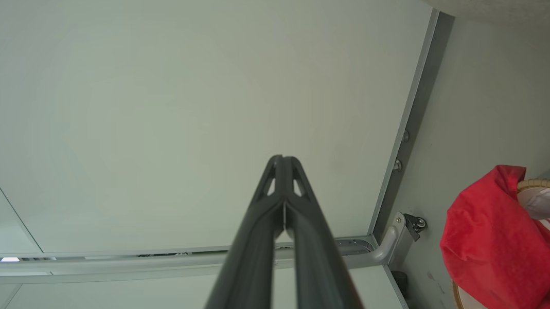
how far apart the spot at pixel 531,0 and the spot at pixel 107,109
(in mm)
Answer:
The Euclidean distance from the spot at pixel 531,0 to the spot at pixel 107,109 measures 736 mm.
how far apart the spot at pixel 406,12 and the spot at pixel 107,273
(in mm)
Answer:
The Euclidean distance from the spot at pixel 406,12 to the spot at pixel 107,273 measures 1098 mm.
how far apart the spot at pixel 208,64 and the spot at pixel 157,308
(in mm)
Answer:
The Euclidean distance from the spot at pixel 208,64 to the spot at pixel 157,308 measures 674 mm.
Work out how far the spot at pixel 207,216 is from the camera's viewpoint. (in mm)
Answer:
From the lens, the spot at pixel 207,216 is about 824 mm away.
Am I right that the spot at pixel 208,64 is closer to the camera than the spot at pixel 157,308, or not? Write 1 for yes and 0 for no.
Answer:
1
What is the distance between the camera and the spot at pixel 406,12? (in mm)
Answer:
Along the camera's viewing axis, the spot at pixel 406,12 is 550 mm out.
